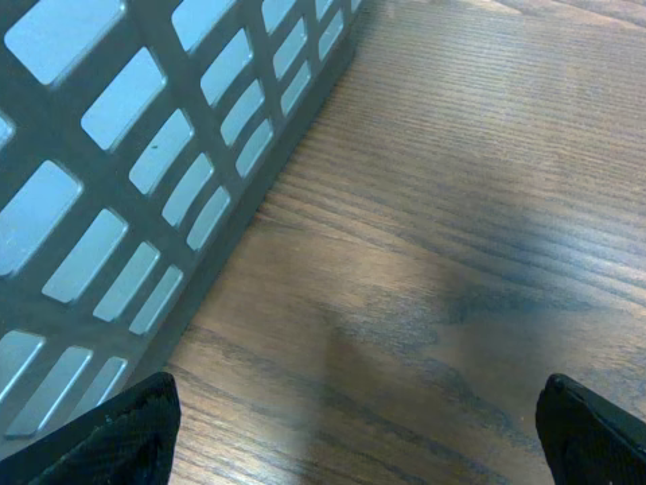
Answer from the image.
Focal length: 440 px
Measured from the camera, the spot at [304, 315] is 200 millimeters away.
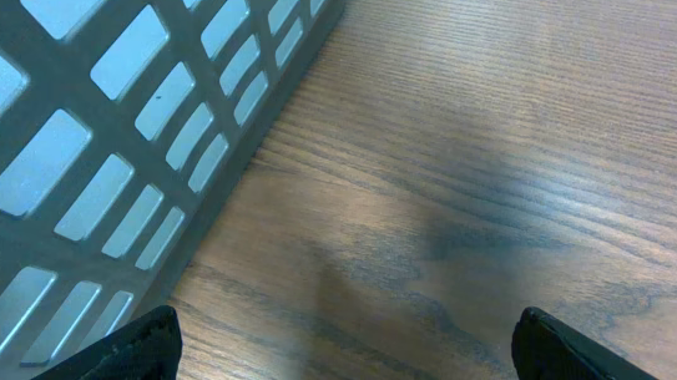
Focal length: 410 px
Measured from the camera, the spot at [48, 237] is 116 millimeters away.
